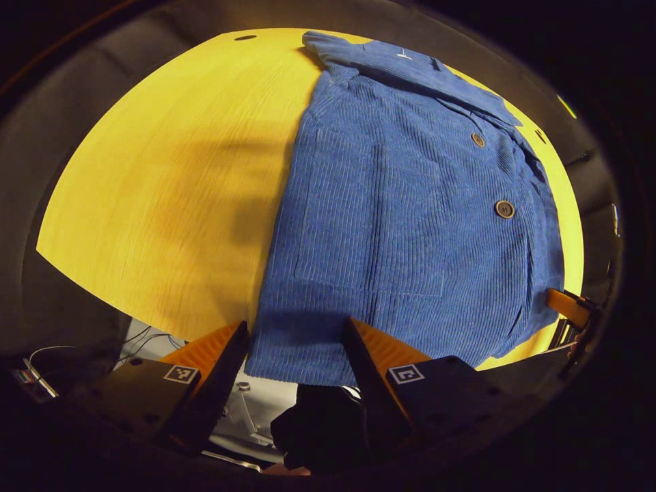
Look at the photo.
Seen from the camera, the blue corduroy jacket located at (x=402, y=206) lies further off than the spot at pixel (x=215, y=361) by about 7.9 cm.
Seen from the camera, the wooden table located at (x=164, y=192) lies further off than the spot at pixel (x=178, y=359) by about 7.2 cm.
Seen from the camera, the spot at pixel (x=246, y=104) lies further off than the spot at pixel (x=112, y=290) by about 5.1 cm.
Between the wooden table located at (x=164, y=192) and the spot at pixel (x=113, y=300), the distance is 13.1 cm.
